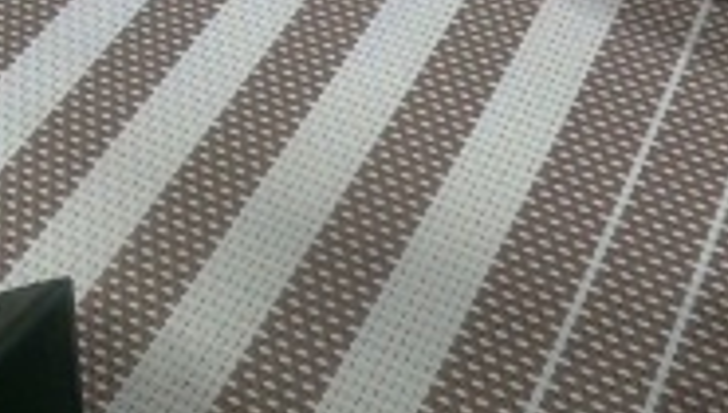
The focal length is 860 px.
* **viewer distance to the spot at pixel x=702, y=273:** 11.4 cm.
* **distance from camera to the spot at pixel x=214, y=60:** 13.3 cm.
* **depth at the spot at pixel x=261, y=277:** 11.2 cm.
* **the spot at pixel x=446, y=332 camera range:** 10.9 cm.
* **the spot at pixel x=615, y=237 z-depth:** 11.7 cm.
* **the spot at pixel x=454, y=391 distance from lens:** 10.4 cm.
* **the spot at pixel x=604, y=336 camera depth:** 10.9 cm.
